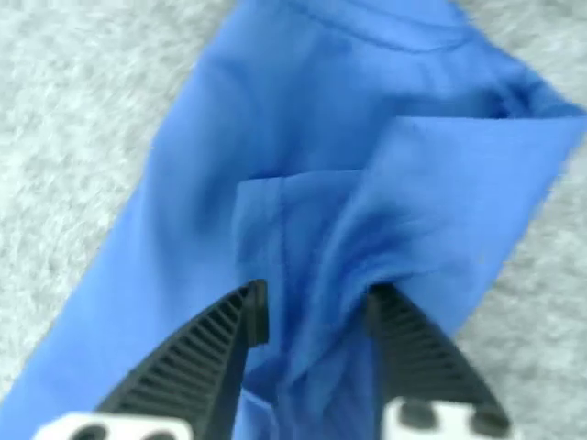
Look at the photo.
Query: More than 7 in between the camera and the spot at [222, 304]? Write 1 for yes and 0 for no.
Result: 0
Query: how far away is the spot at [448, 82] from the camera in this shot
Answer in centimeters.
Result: about 12.4 cm
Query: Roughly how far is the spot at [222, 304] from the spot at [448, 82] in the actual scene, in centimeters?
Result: about 9.3 cm
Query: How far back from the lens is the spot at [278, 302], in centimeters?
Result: about 13.2 cm
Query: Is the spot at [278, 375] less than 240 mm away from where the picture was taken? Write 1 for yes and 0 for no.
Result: 1
